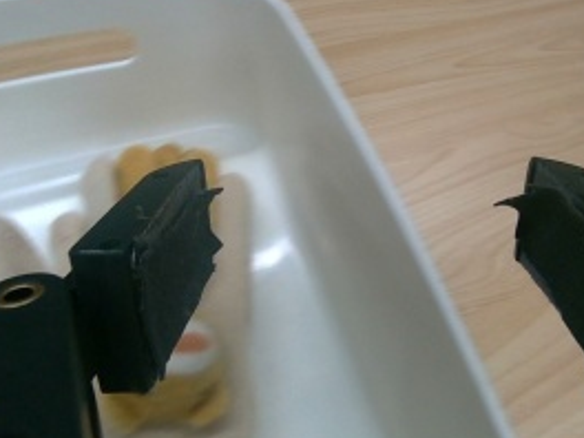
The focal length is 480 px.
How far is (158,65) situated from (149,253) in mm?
193

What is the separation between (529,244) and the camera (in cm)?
9.6

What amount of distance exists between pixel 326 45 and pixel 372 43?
1.33 inches

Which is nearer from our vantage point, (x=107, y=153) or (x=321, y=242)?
(x=321, y=242)

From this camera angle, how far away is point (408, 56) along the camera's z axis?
0.33m

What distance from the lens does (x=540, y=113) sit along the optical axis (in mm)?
312

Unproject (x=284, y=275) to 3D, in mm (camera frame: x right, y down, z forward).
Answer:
(-3, 28, 246)

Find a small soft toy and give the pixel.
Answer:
(180, 363)

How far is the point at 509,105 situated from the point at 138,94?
0.24 metres

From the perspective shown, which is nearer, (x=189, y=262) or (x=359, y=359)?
(x=189, y=262)

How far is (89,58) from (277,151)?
0.14 metres

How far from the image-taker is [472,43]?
34.0cm

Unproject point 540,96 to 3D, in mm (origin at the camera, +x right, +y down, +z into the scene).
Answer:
(175, -86, 320)

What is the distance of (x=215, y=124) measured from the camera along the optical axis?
0.930 feet

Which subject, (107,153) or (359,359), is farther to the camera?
(107,153)

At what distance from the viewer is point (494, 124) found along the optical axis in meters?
0.30

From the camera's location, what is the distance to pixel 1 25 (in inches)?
8.01

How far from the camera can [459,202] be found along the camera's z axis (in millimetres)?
274
